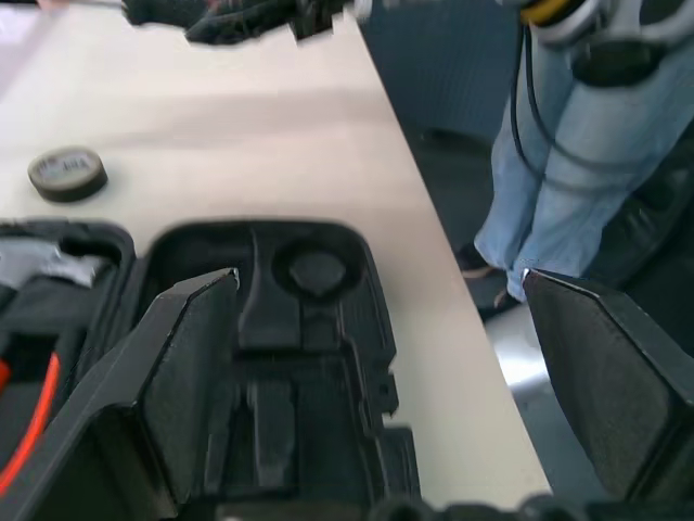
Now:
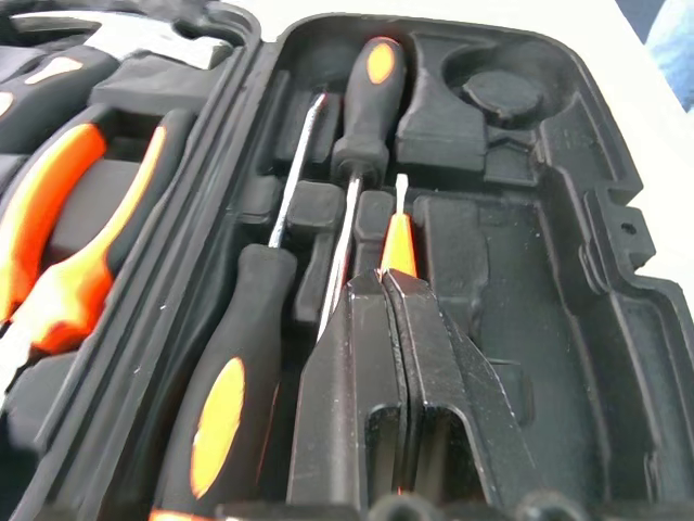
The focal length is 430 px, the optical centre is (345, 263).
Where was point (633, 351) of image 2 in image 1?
[384, 479]
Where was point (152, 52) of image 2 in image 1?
[44, 275]
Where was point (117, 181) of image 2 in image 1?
[23, 406]
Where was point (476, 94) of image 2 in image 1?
[299, 277]
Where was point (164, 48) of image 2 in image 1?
[54, 270]
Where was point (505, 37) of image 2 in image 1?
[318, 226]
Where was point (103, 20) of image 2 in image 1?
[2, 249]
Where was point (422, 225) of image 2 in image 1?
[252, 406]
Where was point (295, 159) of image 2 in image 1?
hidden
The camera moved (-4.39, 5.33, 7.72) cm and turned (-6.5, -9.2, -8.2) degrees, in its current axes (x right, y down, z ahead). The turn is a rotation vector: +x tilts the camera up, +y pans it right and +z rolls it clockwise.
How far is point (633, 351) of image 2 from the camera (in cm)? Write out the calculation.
In image 1: (384, 479)
Lens distortion: small
Corrected for the turn = (384, 479) rotated by (6.5, 9.2, 8.2) degrees = (424, 433)
Disparity in x = 424 - 633 = -209 px
Pixels from centre = 424 - 345 = 79 px
Depth = (focal length * move right - pixels from centre * move ahead) / disparity = (430 * (-4.39) - 79 * 7.72) / (-209) = (-1887.7 - 609.88) / (-209) = -2497.58 / (-209) = 12.0 cm
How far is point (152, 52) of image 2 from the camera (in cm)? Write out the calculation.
In image 1: (44, 275)
Lens distortion: small
Corrected for the turn = (44, 275) rotated by (6.5, 9.2, 8.2) degrees = (140, 192)
Disparity in y = 192 - 52 = 140 px
Pixels from centre = 192 - 263 = -71 px
Depth = (focal length * move down - pixels from centre * move ahead) / disparity = (430 * 5.33 - (-71) * 7.72) / 140 = (2291.9 - (-548.12)) / 140 = 2840.02 / 140 = 20.3 cm
